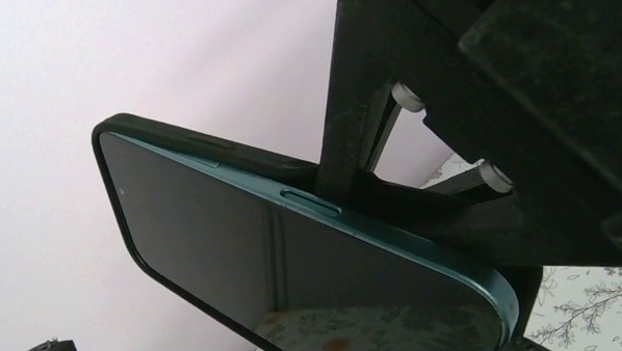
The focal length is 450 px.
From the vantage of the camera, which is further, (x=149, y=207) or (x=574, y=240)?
(x=149, y=207)

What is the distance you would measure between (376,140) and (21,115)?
0.311 meters

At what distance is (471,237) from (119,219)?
0.447 ft

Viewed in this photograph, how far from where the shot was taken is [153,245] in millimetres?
169

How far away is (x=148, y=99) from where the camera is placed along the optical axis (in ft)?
1.188

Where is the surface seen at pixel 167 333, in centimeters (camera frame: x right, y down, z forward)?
(-14.6, 16.1, 43.8)

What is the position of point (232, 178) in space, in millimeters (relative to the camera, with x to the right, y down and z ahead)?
(-22, 1, 122)

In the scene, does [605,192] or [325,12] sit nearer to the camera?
[605,192]

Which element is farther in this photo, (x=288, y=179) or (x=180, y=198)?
(x=180, y=198)

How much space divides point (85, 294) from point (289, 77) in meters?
0.270

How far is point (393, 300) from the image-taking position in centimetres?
10.7

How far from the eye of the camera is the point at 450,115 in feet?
0.248

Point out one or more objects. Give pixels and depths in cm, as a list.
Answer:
- phone case (182,133): 13.8 cm

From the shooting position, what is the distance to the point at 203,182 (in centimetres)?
12.8

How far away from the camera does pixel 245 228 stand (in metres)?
0.127

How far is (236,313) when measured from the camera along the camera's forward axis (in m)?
0.156

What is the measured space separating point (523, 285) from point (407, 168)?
44.2cm

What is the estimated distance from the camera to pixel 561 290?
0.382 meters
